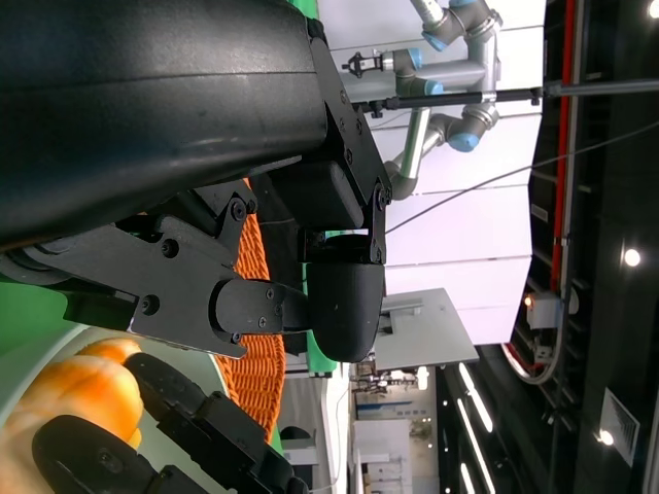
depth of the spot at pixel (490, 146)
Reply in plain English. Answer: I'd say 1.86 metres.
How far away does the spot at pixel (445, 292) sit from the point where this was shot? Reply in plain English. Answer: Approximately 1.81 metres.
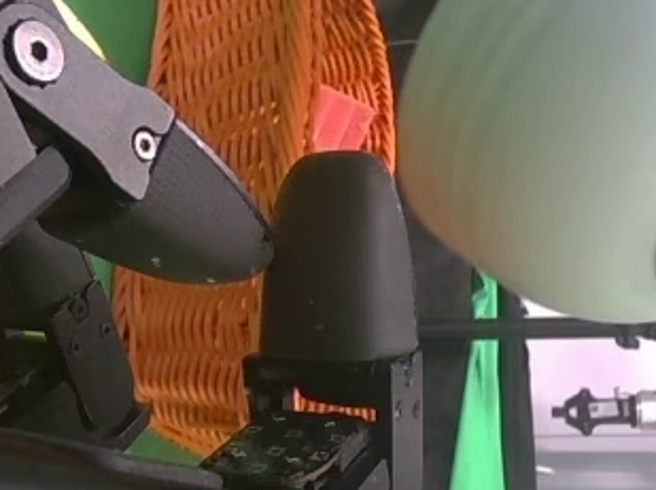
depth of the spot at pixel (499, 30)
Reply in plain English. Answer: I'd say 0.29 metres.
How far away does the spot at pixel (538, 435) sit from the point where this was shot? Reply in plain English. Answer: Approximately 1.53 metres.
